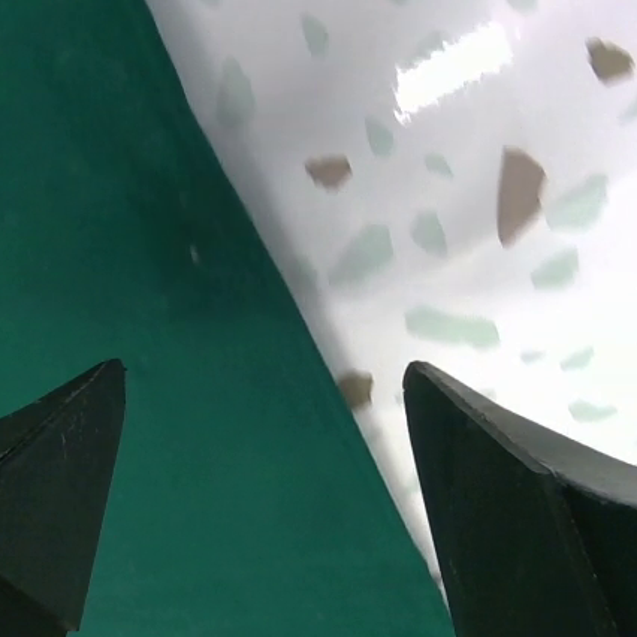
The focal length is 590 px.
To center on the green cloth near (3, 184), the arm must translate left.
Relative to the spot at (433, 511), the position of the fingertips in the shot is higher.
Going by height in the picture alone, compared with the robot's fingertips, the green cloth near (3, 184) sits higher.
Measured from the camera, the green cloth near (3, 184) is 6 in away.
